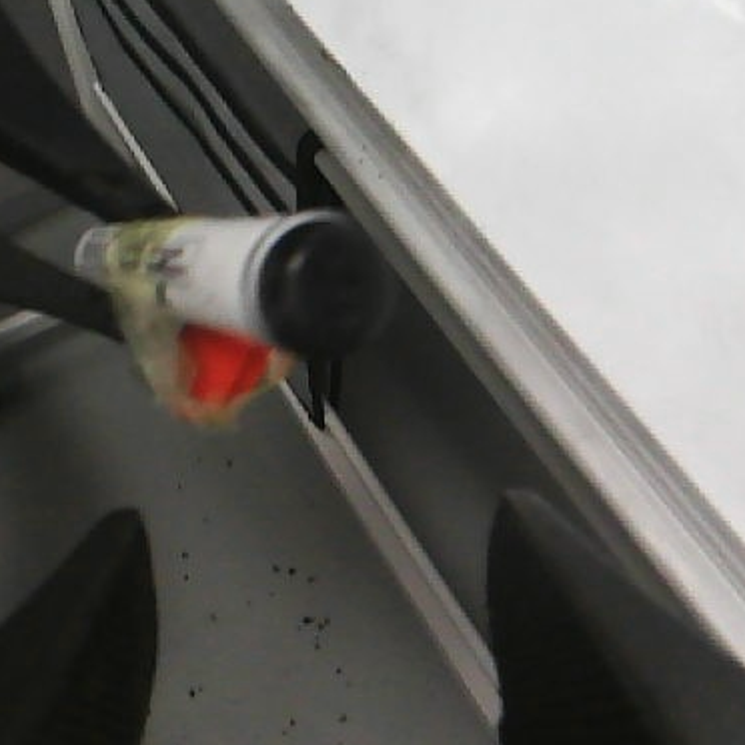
Operator: Find the depth of the cap @ column 325, row 281. (in centimetres)
Robot: 10.0
Operator: Please state the horizontal and vertical adjustment that aligns the gripper's axis with the cap @ column 325, row 281. (in centimetres)
Robot: left 0.0, then up 3.8
